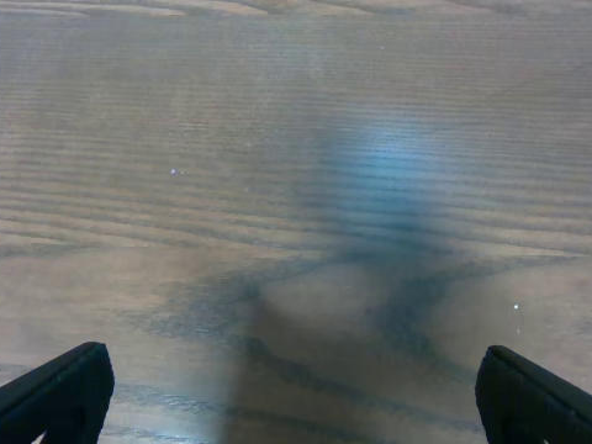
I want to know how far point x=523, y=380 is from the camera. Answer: About 8 cm from the camera.
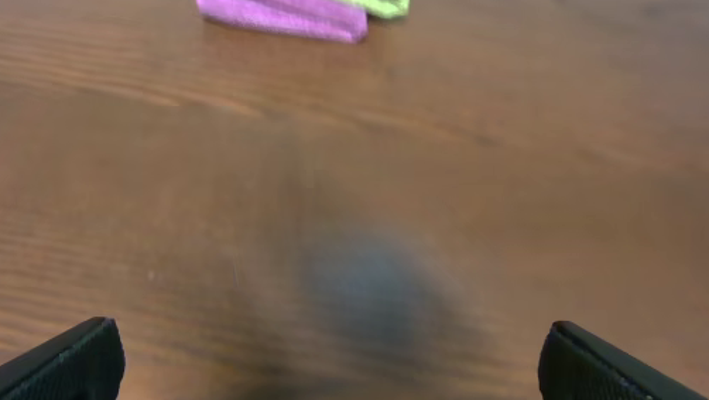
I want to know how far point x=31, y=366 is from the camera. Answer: About 7 cm from the camera.
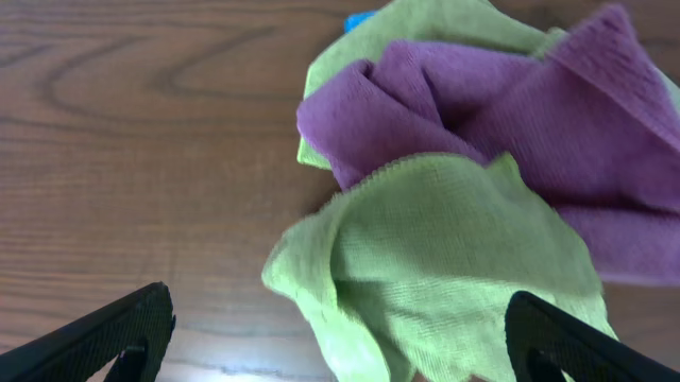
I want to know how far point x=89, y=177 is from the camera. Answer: About 27 cm from the camera.
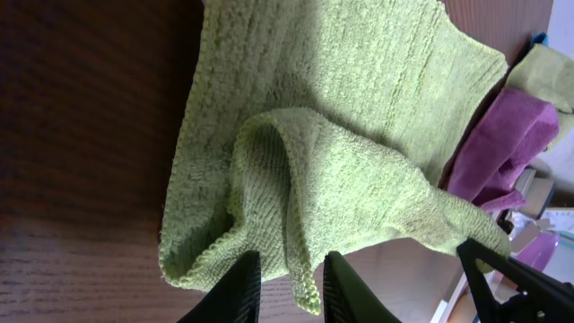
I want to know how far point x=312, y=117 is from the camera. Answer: About 11 cm from the camera.
